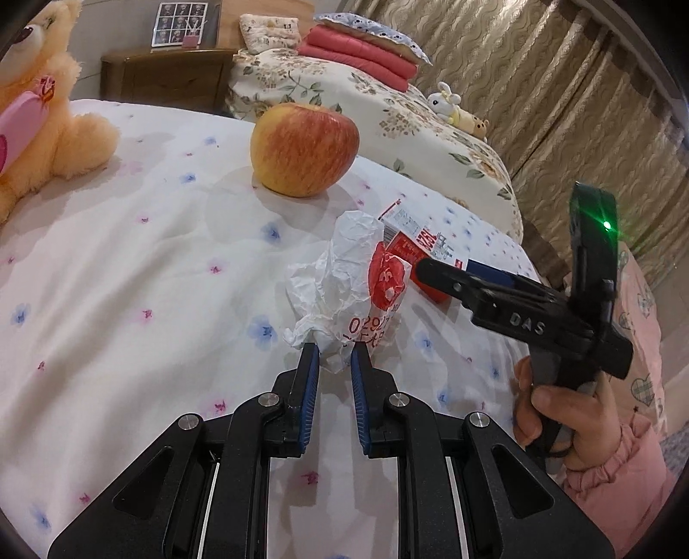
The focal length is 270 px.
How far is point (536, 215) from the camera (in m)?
1.55
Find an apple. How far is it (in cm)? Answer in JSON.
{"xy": [305, 148], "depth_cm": 17.2}
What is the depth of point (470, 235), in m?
0.31
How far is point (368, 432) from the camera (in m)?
0.07
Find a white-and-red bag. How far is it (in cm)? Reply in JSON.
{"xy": [345, 297], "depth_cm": 11.8}
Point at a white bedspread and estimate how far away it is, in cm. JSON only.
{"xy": [144, 307], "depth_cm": 11.9}
